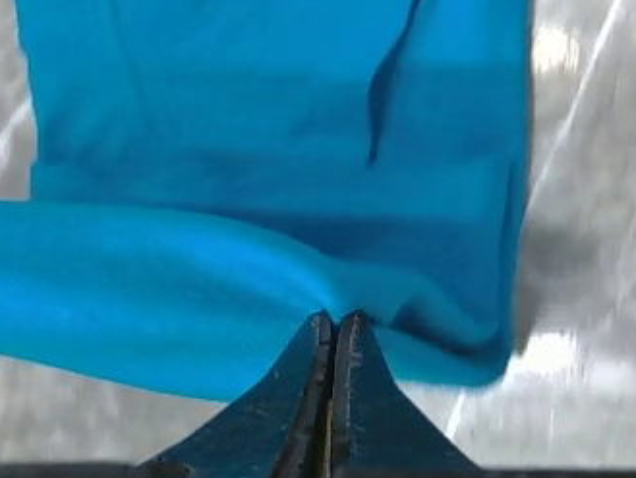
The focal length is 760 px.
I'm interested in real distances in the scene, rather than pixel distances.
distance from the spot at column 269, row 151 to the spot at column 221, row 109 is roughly 1.1 inches
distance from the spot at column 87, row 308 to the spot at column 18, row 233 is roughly 1.2 inches
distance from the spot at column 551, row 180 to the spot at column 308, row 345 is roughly 6.2 inches
